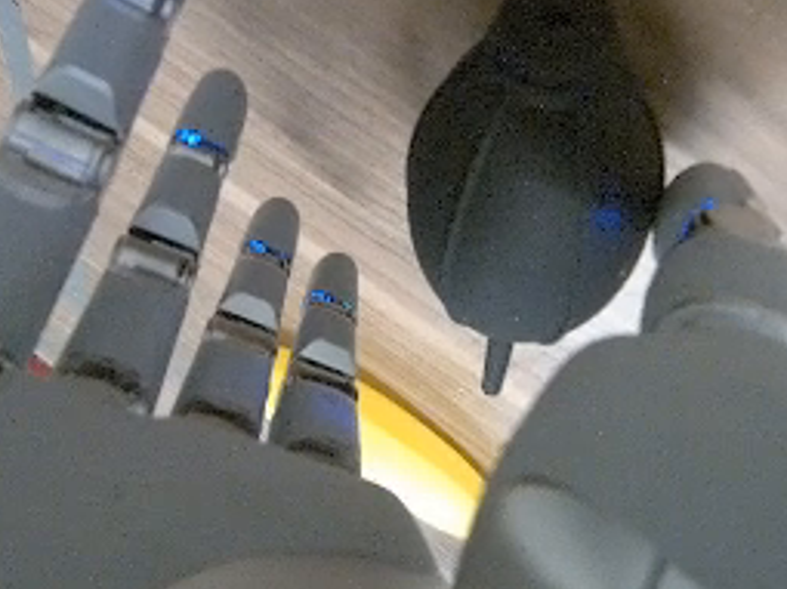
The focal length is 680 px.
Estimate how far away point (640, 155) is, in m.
0.121
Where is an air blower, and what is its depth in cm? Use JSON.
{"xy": [535, 180], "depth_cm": 12.0}
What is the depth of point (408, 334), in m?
0.273
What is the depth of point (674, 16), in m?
0.134
